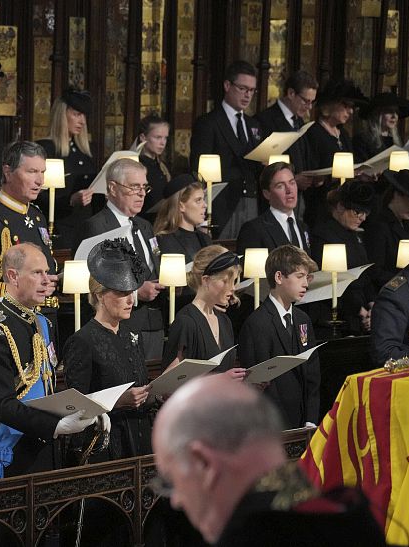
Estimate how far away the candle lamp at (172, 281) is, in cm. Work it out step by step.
Opposite edges: (169, 253), (171, 323)
Physical span: about 33.0 cm
Span in the image = sqrt((171 - 169)^2 + (323 - 253)^2) = 70 px
Focal length: about 2880 px
Depth = focal length * physical span / span in the image = 2880 * 33.0 / 70 = 1357.7 cm
